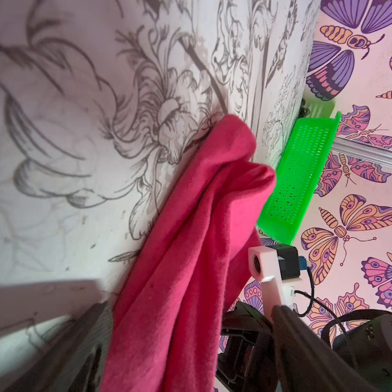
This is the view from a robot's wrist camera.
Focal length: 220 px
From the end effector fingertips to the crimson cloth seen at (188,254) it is 27mm.
